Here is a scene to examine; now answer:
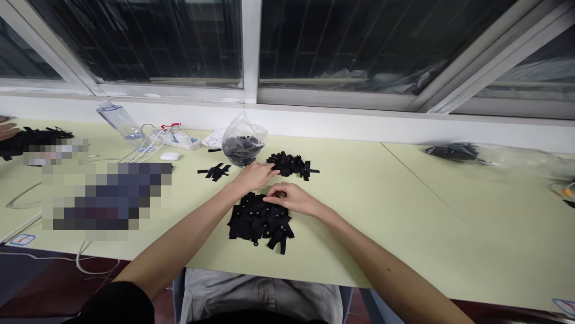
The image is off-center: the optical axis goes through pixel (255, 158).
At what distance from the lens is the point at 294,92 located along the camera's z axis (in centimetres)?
56.8

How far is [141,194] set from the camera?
42.6 centimetres

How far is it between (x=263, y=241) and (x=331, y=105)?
657 mm

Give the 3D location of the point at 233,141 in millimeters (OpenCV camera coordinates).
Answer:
(-60, -62, 382)

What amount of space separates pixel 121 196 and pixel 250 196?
13.91 inches

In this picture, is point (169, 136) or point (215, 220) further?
point (169, 136)

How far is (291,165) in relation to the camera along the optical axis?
0.46 metres

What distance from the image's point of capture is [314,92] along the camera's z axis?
1.850 ft

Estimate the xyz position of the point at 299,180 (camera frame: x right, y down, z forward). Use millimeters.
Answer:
(136, 87, 433)

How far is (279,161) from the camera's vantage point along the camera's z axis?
1.531ft

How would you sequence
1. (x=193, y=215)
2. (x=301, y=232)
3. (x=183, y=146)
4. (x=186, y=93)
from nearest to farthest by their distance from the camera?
(x=193, y=215)
(x=301, y=232)
(x=183, y=146)
(x=186, y=93)

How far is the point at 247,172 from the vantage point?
0.36 metres

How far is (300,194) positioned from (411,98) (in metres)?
0.69

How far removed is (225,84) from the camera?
0.54 m

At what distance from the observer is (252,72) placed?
19.15 inches

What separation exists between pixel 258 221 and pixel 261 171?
0.503ft

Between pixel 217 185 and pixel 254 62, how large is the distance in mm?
529

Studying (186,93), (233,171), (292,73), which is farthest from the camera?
(292,73)

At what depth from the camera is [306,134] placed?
637 millimetres

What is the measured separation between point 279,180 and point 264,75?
1.11m

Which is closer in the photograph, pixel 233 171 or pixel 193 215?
pixel 193 215

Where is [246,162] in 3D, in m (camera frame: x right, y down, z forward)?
(-0.031, 0.014, 0.459)

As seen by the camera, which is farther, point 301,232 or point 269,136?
point 269,136
